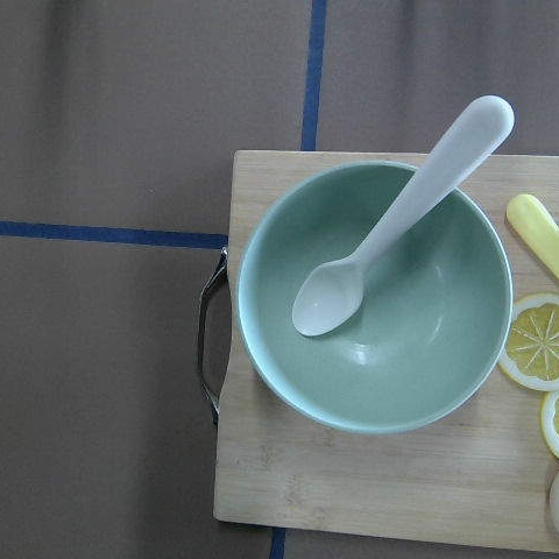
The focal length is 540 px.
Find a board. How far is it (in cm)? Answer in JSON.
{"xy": [379, 489], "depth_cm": 33.6}
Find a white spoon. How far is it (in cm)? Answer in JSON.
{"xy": [402, 221], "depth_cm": 27.2}
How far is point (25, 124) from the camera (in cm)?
38.3
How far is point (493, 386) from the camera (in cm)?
33.3
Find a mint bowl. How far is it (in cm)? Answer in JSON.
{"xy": [375, 296], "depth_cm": 31.9}
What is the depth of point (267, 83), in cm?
36.6
